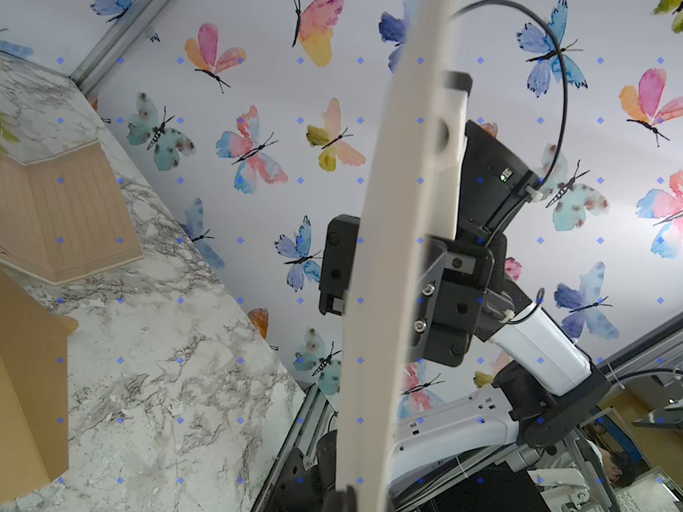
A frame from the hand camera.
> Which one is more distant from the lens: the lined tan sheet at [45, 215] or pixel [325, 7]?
Pixel [325, 7], I'd say.
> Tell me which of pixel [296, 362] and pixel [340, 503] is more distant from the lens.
The farther one is pixel [296, 362].
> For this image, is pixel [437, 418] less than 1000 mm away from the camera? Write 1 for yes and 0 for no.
1
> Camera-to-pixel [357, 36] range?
The depth is 743 mm.
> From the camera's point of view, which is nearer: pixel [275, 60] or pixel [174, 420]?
Pixel [174, 420] is in front.
